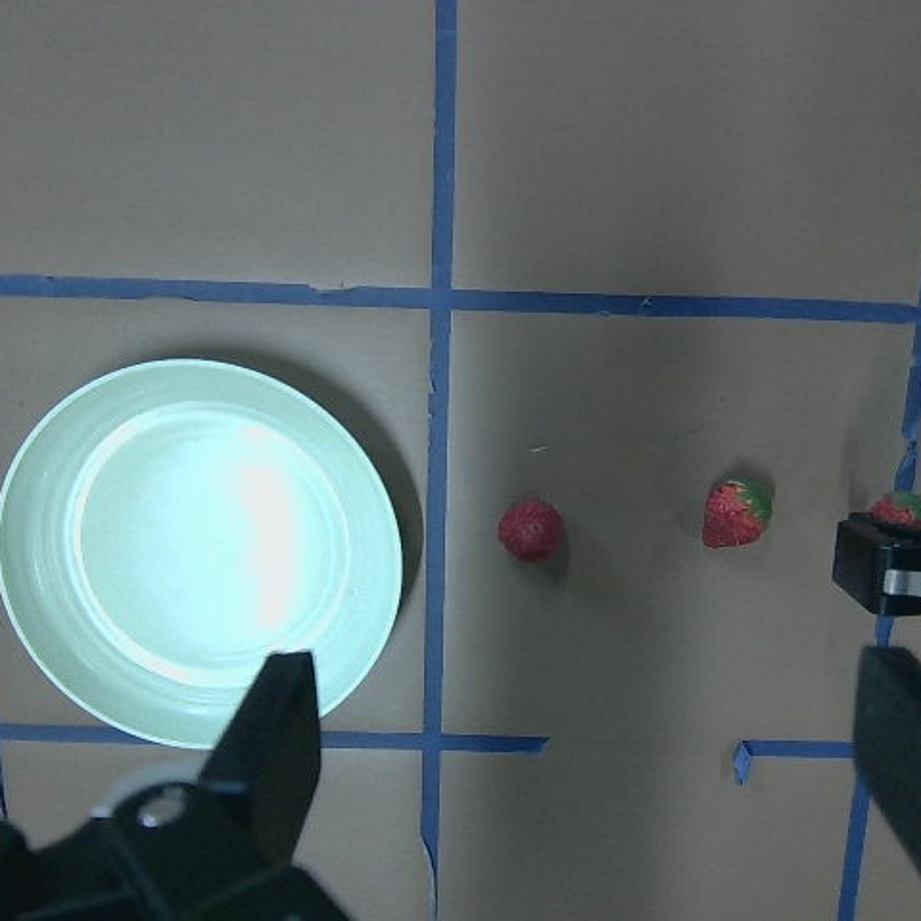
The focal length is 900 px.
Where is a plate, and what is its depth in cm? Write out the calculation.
Position in the image: (194, 522)
Opposite edges: (5, 601), (386, 496)
Span in the image = √((386 - 5)² + (601 - 496)²) = 395 px
Actual span ≈ 19.2 cm
Depth = focal length × actual span / span in the image = 900 × 19.2 / 395 = 43.7 cm
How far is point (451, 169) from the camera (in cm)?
42.1
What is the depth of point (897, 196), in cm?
42.6
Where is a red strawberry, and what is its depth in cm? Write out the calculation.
Position in the image: (737, 507)
Opposite edges: (705, 514), (770, 514)
Span in the image = 770 - 705 = 65 px
Actual span ≈ 3.1 cm
Depth = focal length × actual span / span in the image = 900 × 3.1 / 65 = 42.9 cm
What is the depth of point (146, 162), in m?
0.418
